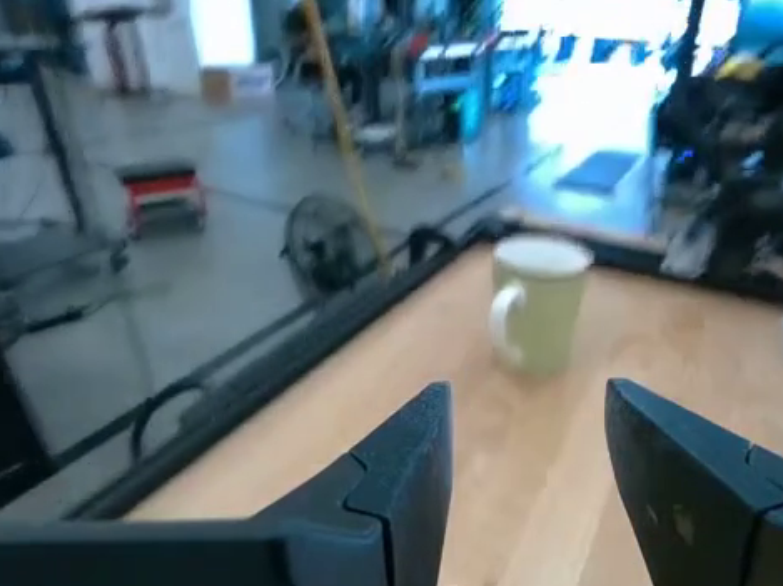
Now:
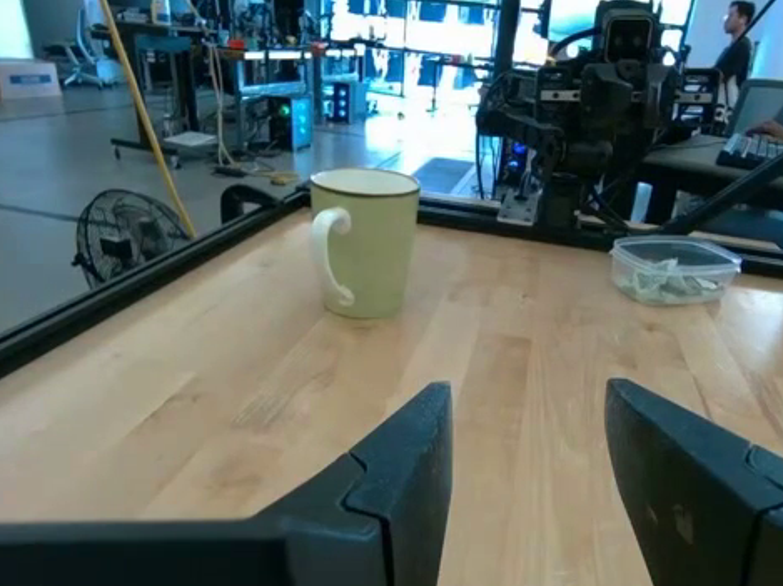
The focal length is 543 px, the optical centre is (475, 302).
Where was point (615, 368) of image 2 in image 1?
hidden
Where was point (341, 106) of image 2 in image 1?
[508, 95]
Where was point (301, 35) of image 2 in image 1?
[476, 23]
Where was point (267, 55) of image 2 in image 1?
[443, 55]
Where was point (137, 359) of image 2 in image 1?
[348, 404]
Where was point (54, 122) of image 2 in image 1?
[267, 119]
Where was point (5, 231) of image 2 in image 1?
[231, 217]
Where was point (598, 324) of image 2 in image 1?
[763, 402]
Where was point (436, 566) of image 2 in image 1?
on the gripper
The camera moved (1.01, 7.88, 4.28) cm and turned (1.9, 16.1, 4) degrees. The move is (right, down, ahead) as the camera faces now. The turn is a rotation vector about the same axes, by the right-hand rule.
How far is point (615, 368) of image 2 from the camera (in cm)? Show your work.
In image 1: hidden, so can't triangulate
Depth by eye ≈ 45.9 cm
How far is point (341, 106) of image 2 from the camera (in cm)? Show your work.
In image 1: (508, 95)
Lens distortion: small
With the camera's turn undone = (508, 95) rotated by (-1.9, -16.1, -4) degrees = (340, 114)
Disparity in y = 114 − 106 = 8 px, too small to triangulate
Depth by eye ≈ 487.3 cm
